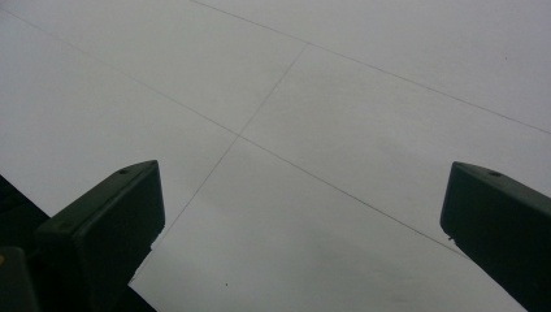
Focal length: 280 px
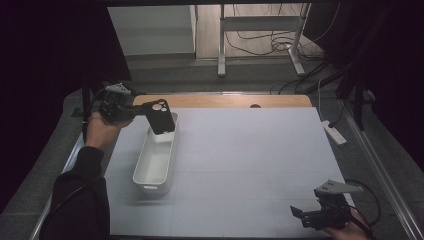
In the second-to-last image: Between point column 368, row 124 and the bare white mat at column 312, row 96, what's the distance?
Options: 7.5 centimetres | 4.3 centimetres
4.3 centimetres
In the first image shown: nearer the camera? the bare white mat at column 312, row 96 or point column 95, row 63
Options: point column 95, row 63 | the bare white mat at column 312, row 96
the bare white mat at column 312, row 96
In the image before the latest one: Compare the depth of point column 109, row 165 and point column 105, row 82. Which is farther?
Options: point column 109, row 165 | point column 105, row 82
point column 105, row 82
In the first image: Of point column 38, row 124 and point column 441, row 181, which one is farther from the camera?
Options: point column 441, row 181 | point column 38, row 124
point column 38, row 124
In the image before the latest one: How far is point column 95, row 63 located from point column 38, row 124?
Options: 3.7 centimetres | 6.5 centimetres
6.5 centimetres
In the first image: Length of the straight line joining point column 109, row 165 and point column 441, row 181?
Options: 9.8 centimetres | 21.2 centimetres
21.2 centimetres
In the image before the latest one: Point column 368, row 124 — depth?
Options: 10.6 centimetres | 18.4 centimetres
18.4 centimetres
